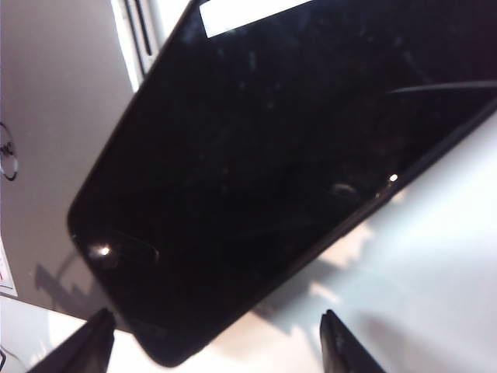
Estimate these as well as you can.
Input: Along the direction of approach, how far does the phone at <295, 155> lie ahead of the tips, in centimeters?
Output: 2.7 cm.
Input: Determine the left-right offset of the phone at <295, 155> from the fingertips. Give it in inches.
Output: Right by 0.8 in.
